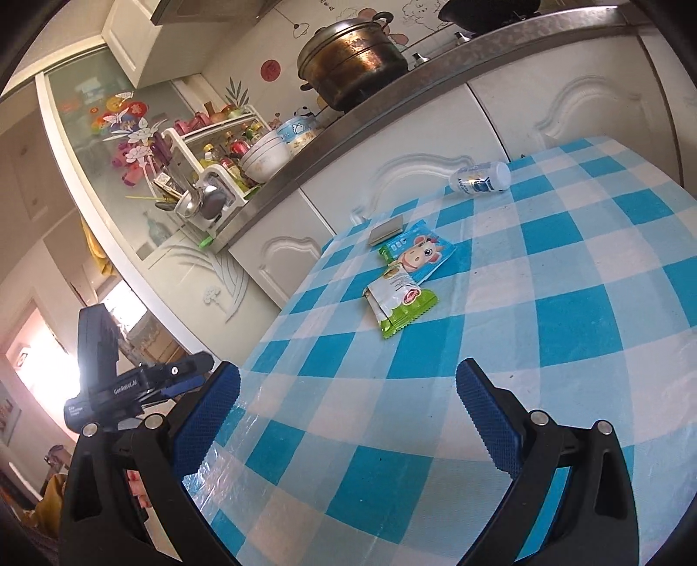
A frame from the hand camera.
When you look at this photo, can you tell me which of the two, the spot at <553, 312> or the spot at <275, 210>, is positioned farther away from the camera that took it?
the spot at <275, 210>
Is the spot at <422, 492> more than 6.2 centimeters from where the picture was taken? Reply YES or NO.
YES
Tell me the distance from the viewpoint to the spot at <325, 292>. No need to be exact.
about 40 centimeters
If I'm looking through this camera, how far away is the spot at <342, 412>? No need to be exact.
about 19 centimeters
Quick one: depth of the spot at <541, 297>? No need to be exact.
about 16 centimeters
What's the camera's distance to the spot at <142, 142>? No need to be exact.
about 67 centimeters
